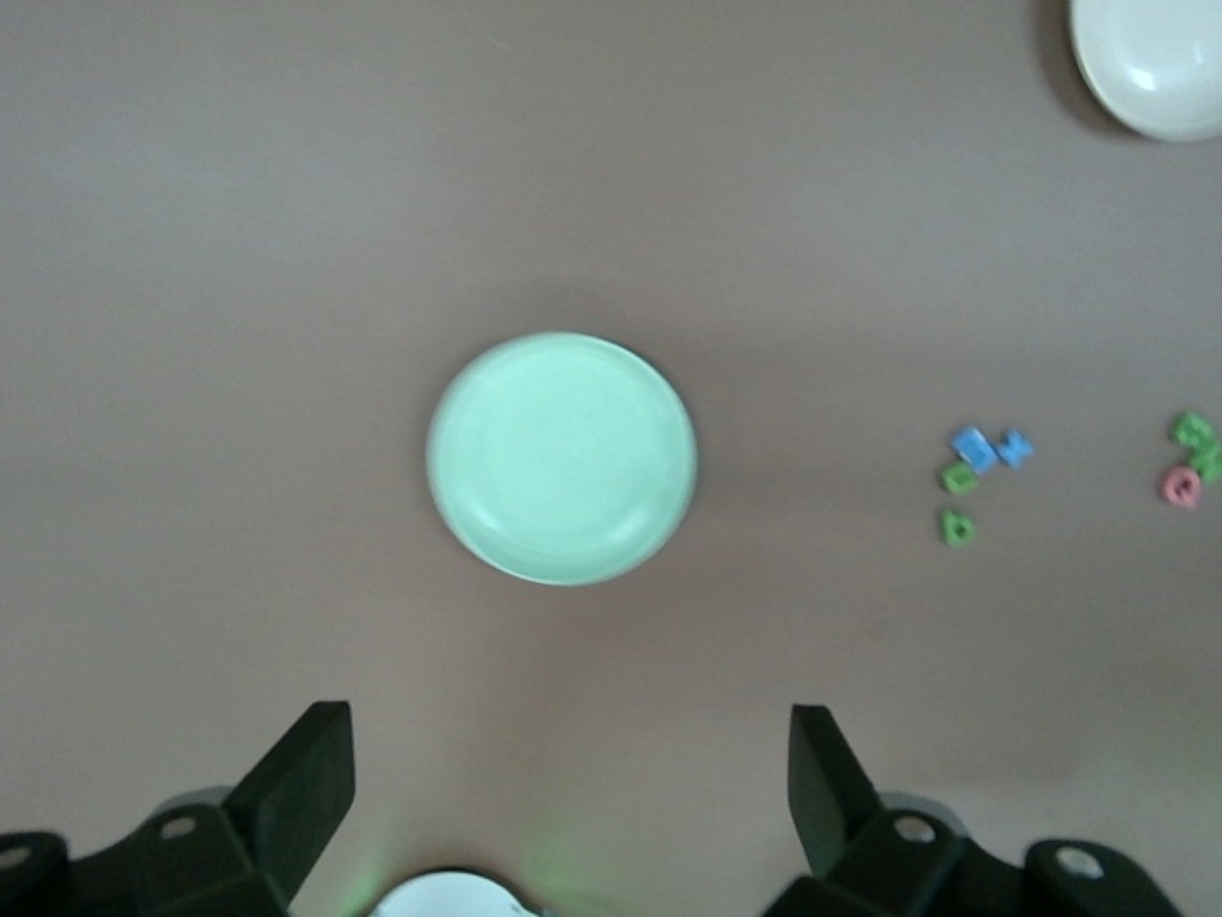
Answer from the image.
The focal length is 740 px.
[request] need width of the green plate
[reply] In reality, the green plate is 20.5 centimetres wide.
[request] What's the z-distance of the green plate from the camera?
[reply] In this image, the depth of the green plate is roughly 58.9 centimetres.
